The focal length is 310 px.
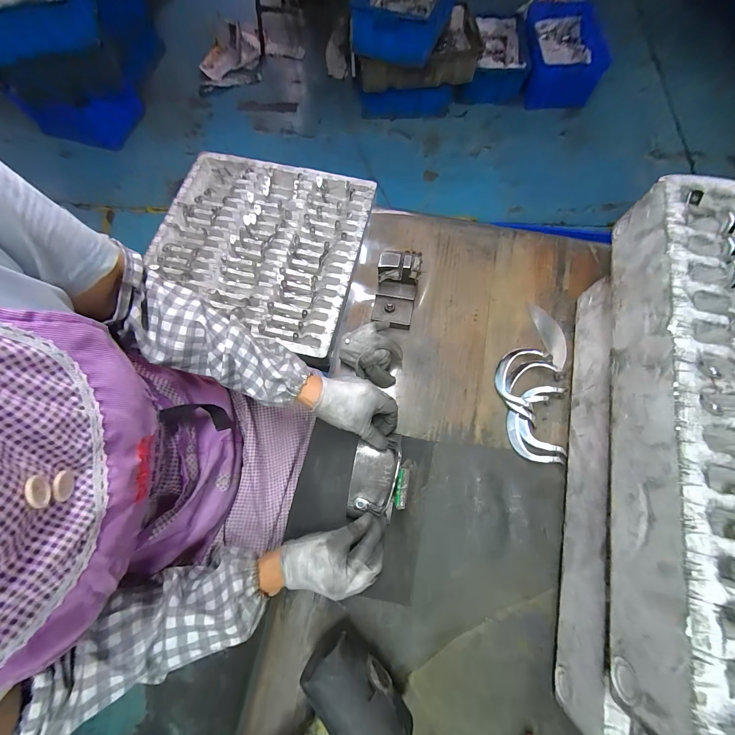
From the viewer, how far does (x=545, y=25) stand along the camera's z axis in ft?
5.980

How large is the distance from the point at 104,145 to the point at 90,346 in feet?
7.398

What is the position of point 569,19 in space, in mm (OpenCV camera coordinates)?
(1177, -2030, 1801)

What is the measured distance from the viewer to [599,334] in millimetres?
422

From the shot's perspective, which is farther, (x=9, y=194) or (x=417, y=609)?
(x=417, y=609)

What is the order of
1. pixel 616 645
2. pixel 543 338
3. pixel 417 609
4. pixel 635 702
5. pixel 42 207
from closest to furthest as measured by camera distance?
pixel 42 207 → pixel 635 702 → pixel 616 645 → pixel 417 609 → pixel 543 338

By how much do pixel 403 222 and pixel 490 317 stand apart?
0.235 metres

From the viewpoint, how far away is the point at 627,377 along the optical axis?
337 mm

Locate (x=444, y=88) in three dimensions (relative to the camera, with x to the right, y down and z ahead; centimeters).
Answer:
(40.9, -148.3, 164.0)

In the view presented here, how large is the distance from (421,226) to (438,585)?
55.6cm

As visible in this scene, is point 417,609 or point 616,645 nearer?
point 616,645

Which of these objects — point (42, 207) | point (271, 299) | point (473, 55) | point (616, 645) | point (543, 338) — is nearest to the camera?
point (42, 207)

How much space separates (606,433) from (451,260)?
0.345 m

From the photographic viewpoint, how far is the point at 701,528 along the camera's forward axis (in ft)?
0.797

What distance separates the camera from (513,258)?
545 millimetres

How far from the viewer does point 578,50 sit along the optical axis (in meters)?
1.791

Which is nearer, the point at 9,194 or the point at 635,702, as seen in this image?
the point at 9,194

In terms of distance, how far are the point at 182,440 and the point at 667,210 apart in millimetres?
619

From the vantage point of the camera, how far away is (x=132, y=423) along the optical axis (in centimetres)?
25.8

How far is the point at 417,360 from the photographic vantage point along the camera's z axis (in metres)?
0.488

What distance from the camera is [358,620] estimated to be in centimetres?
38.9

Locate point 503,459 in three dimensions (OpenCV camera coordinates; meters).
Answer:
(0.195, 0.132, 0.442)

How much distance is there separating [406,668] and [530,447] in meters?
0.316
